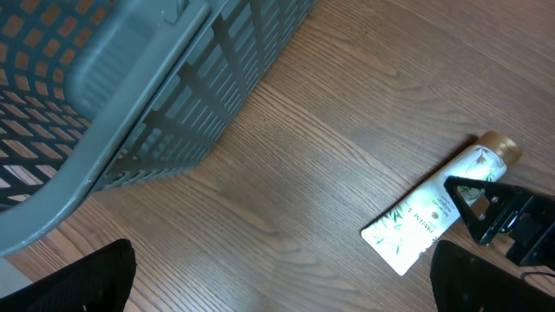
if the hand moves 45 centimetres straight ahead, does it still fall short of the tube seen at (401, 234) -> no
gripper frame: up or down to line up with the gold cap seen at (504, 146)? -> In the end effector's frame, the vertical direction toward the gold cap seen at (504, 146) is down.
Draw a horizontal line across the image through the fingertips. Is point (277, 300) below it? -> Yes.
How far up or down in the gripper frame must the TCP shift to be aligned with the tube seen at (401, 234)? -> The TCP, moving up or down in the tool frame to center on the tube seen at (401, 234), needs to go 17.5 centimetres down.
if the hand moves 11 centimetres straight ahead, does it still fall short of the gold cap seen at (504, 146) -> yes
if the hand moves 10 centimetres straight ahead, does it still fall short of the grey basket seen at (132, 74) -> no
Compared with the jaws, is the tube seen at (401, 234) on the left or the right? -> Right, that's it.
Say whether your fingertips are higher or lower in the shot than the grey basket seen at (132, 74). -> The fingertips are lower in the shot.
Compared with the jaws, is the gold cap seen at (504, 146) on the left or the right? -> The answer is right.
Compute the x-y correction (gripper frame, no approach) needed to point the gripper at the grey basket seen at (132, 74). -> The gripper should go 7.3 centimetres left and 4.8 centimetres up.
